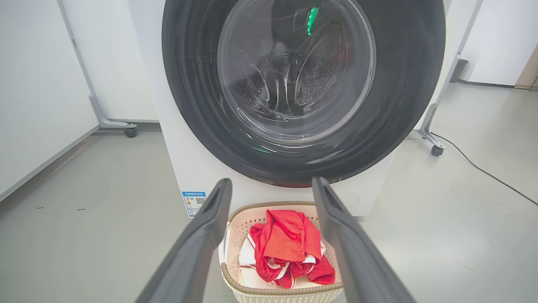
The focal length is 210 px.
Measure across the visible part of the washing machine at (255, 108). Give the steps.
Actual span ≈ 49.4 cm
Edge pixels: (156, 108), (425, 108)
Span in the image = 425 - 156 = 269 px
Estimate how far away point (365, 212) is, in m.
0.604
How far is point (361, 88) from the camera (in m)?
0.401
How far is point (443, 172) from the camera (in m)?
0.873
